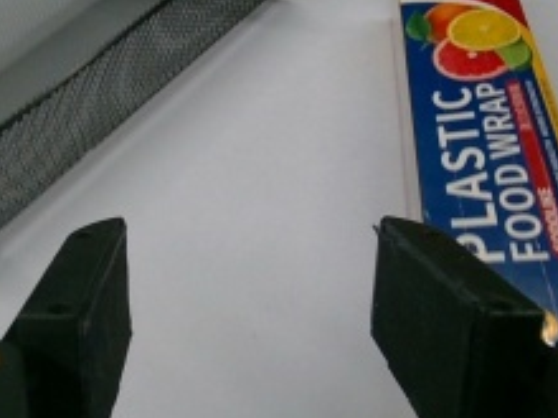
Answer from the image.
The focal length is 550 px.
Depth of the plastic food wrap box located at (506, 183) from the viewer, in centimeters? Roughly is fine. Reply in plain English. 20 centimeters from the camera.
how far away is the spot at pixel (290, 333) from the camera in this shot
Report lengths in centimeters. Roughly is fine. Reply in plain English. That's 23 centimeters.
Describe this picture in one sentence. A blue box of plastic food wrap with fruit pictured on it lies on a white surface at the right, with two dark gripper fingers in the foreground and a strip of dark mesh at the upper left.
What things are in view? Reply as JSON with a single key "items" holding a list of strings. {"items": ["plastic food wrap box", "dark gripper fingers", "dark mesh strip", "white surface"]}
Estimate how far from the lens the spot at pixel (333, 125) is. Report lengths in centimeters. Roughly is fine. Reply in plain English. Maybe 31 centimeters.
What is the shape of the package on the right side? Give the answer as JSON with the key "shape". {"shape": "long rectangular box"}
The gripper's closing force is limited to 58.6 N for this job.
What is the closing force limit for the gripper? The gripper's closing force limit is 58.6 N.
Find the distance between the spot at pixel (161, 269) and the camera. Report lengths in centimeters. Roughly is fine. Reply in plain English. That's 26 centimeters.
